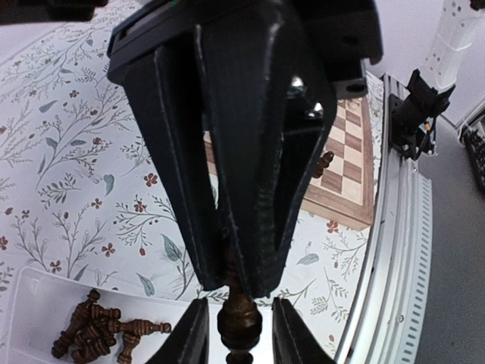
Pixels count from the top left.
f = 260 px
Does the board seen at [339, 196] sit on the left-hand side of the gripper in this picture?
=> no
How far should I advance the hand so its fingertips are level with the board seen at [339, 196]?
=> 8.0 inches
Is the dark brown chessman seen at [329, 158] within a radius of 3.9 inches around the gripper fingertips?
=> no
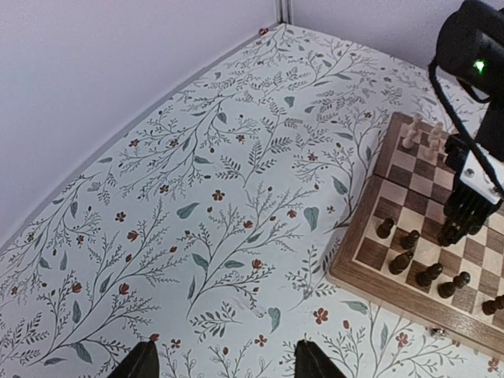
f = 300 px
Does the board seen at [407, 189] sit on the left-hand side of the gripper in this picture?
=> no
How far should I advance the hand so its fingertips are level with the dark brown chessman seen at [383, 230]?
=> 7.3 inches
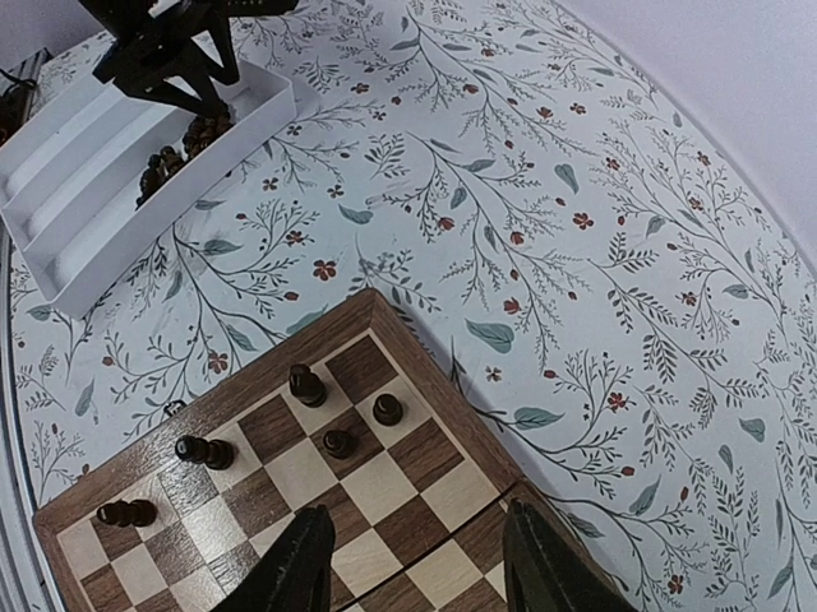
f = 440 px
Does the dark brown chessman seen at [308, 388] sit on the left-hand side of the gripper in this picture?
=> yes
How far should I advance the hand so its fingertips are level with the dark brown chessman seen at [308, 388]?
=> 4.5 inches
